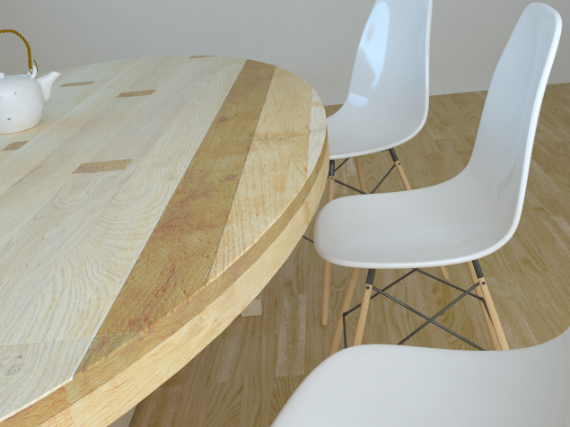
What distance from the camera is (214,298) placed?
0.89 meters

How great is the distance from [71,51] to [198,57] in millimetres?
2669

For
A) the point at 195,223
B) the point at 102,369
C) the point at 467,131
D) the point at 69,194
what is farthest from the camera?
the point at 467,131

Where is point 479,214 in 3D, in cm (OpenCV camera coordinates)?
(41, 0, 167)

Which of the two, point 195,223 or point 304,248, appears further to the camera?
point 304,248

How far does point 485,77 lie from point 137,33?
214 cm

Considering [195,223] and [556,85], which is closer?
[195,223]

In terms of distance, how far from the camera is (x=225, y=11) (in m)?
4.72

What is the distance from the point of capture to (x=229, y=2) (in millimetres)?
4705

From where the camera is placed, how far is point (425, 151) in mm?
3751

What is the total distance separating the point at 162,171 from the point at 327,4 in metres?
3.60

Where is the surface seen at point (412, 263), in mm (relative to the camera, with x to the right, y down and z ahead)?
(236, 92, 1471)

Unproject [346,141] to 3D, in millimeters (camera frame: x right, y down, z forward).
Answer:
(189, -220, 2409)

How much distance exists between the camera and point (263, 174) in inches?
48.6

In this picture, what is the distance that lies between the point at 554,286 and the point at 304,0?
287 centimetres

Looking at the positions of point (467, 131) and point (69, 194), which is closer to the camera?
point (69, 194)

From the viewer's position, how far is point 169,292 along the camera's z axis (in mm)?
871

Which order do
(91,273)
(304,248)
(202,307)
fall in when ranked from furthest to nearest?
(304,248) > (91,273) > (202,307)

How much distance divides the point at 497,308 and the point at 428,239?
72 centimetres

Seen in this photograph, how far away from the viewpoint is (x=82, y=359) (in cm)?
76

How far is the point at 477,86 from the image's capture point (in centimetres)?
481

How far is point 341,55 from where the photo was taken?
4786 mm

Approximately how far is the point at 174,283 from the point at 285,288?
1.65 metres
